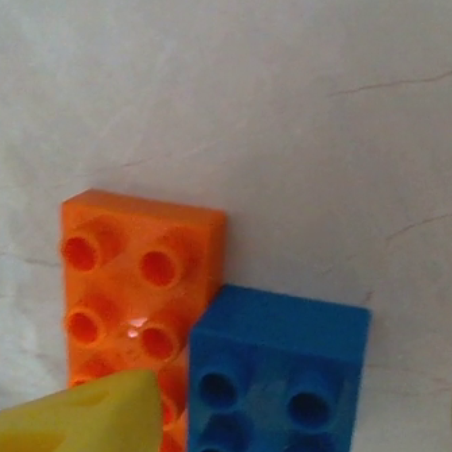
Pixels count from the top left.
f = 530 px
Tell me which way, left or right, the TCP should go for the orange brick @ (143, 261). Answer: Looks like left.
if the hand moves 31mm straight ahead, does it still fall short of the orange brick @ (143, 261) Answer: no
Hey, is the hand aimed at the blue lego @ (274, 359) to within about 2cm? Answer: yes
